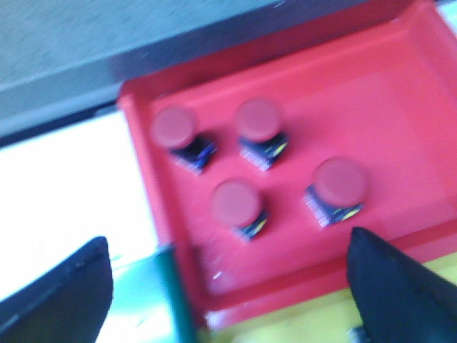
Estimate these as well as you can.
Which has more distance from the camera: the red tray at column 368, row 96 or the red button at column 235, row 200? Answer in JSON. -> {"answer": "red tray"}
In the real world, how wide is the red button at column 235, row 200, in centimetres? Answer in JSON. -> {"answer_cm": 3.6}
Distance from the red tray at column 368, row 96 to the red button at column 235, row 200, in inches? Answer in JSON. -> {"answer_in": 7.5}
